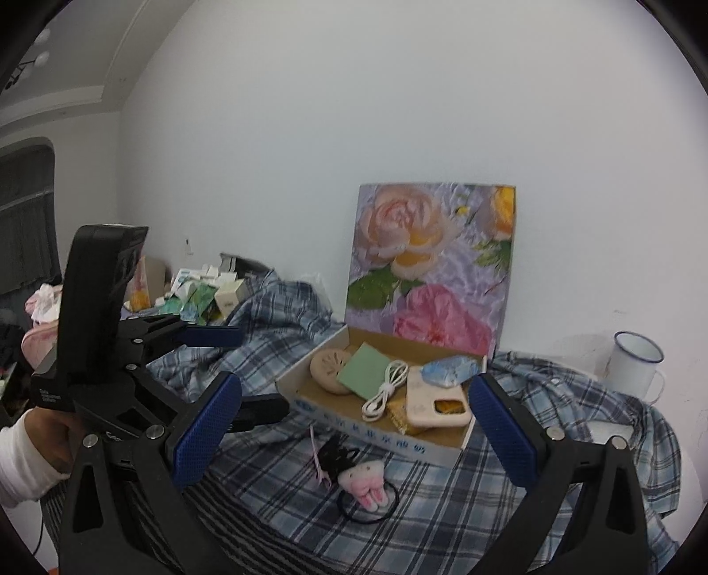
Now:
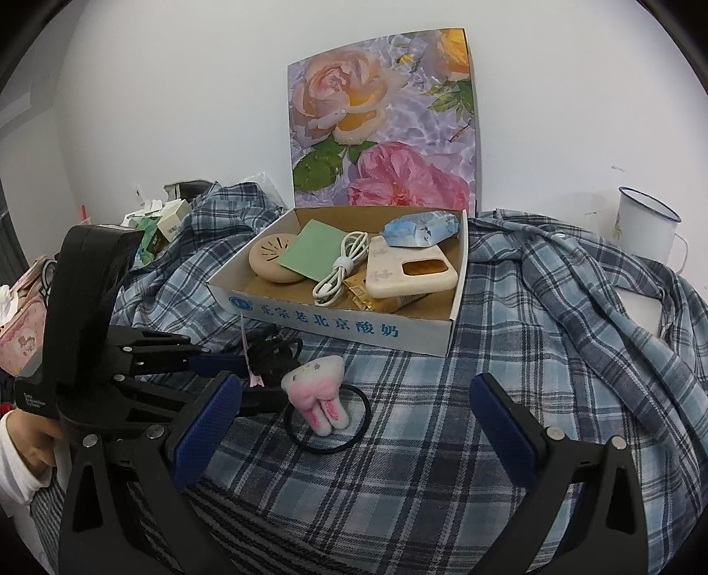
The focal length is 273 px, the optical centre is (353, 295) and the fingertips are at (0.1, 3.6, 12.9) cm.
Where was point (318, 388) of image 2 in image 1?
[371, 483]
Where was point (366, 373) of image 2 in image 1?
[397, 474]
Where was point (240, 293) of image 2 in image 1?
[309, 400]
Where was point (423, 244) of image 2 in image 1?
[450, 385]
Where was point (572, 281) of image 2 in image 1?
[555, 419]
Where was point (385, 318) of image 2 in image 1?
[418, 441]
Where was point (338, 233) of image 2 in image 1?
[384, 359]
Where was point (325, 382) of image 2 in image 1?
[375, 479]
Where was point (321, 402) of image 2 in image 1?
[371, 491]
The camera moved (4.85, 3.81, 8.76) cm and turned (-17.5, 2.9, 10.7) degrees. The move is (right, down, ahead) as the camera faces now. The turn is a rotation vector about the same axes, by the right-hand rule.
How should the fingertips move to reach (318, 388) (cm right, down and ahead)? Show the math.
In image 1: (371, 483)
Lens distortion: too large to triangulate
Estimated depth ≈ 15.4 cm
Right of the camera ≈ -2.1 cm
Down from the camera ≈ 5.5 cm
Offset = (right, down, depth) - fingertips = (-2.1, 5.5, 15.4) - (0.1, 3.6, 12.9) = (-2.2, 1.9, 2.5) cm
Would closing now pinch that exact spot? no
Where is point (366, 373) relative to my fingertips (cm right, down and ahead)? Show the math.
In image 1: (397, 474)
Lens distortion: too large to triangulate
Estimated depth ≈ 18.9 cm
Right of the camera ≈ 0.9 cm
Down from the camera ≈ 5.6 cm
Offset = (right, down, depth) - fingertips = (0.9, 5.6, 18.9) - (0.1, 3.6, 12.9) = (0.8, 2.0, 6.0) cm
Would closing now pinch that exact spot? no
